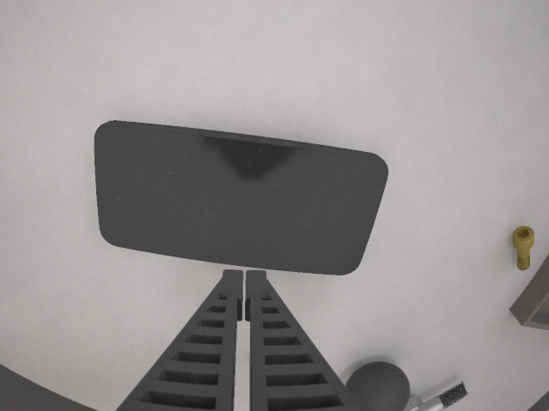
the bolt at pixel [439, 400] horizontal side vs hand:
right
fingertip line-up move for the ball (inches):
4.0 to the right and 5.3 down
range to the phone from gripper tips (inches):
2.4
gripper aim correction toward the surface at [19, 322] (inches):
8.7 to the left and 5.5 down
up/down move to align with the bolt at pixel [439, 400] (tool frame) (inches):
8.4 down
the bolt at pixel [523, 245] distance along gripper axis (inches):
1.8
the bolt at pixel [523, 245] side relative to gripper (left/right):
right
